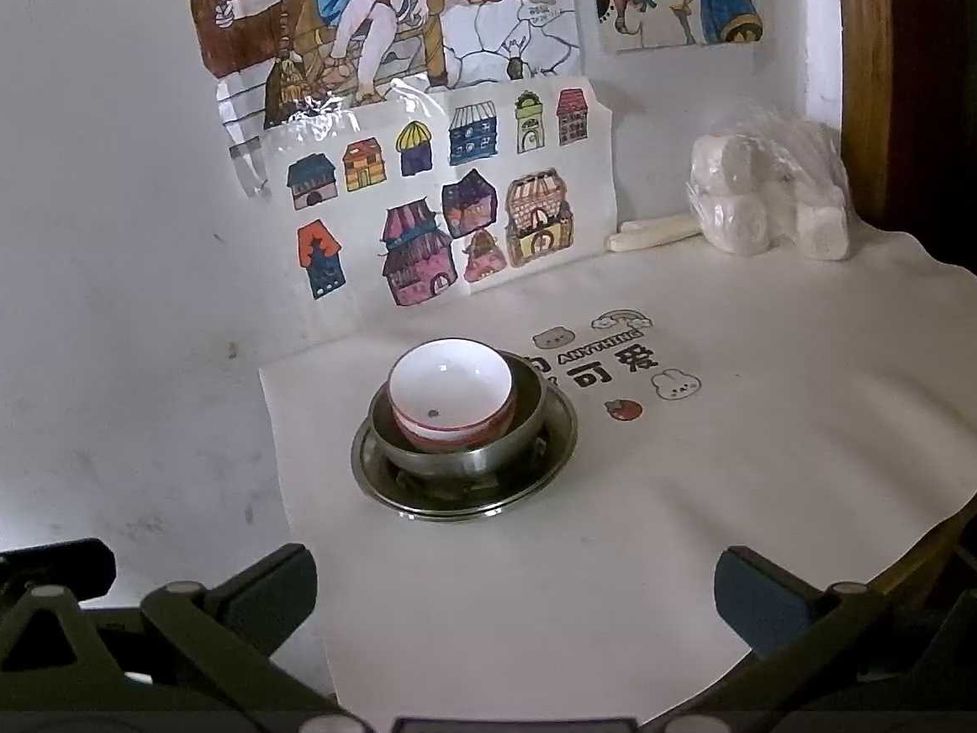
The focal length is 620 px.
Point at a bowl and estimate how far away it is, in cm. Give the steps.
Location: (449, 390)
Edge pixels: (388, 392), (512, 392)
Span in the image = 512 - 388 = 124 px
Actual span ≈ 8.6 cm
Distance = focal length * actual span / span in the image = 620 * 8.6 / 124 = 43.0 cm
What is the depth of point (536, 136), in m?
0.623
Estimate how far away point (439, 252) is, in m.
0.647
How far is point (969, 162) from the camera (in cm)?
72.2
